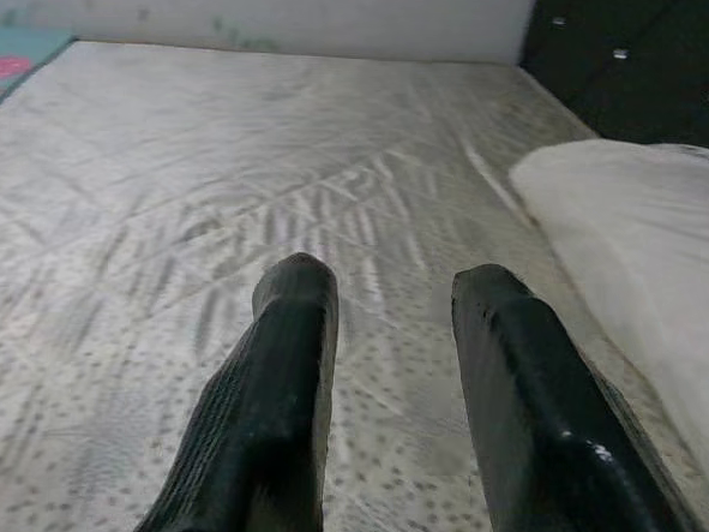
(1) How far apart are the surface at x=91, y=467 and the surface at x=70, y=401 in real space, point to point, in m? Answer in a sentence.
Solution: The distance of the surface at x=91, y=467 from the surface at x=70, y=401 is about 0.074 m.
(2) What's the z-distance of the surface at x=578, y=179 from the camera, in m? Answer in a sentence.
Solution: Seen from the camera, the surface at x=578, y=179 lies at a depth of 0.678 m.
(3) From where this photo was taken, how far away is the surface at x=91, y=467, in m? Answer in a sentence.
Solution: From the viewpoint of this photo, the surface at x=91, y=467 is 0.409 m away.
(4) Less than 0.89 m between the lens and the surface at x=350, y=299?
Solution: yes
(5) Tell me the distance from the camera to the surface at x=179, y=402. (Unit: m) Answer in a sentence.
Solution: The distance from the camera to the surface at x=179, y=402 comes out to 0.462 m.
